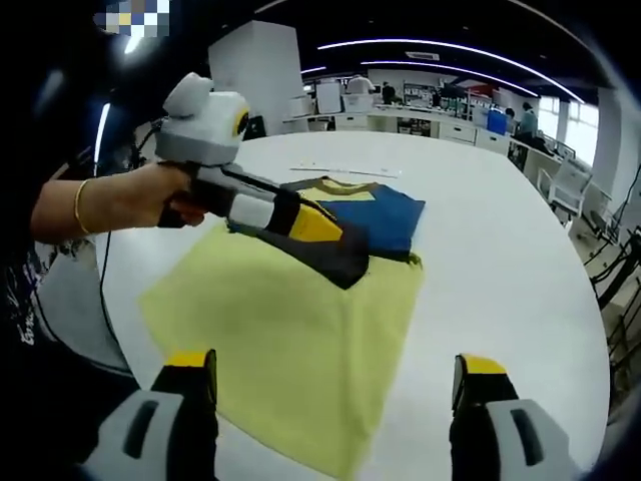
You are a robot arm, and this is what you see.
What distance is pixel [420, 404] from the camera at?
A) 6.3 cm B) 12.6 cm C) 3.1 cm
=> B)
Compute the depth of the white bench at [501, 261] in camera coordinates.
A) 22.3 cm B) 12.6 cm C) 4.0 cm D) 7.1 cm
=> A)
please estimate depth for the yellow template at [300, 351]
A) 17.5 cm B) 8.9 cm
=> A)
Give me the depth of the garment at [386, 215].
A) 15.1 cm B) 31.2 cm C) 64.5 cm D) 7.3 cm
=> B)
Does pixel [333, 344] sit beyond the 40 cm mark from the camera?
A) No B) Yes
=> A)
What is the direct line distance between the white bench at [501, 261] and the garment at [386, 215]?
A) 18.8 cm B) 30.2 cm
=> A)
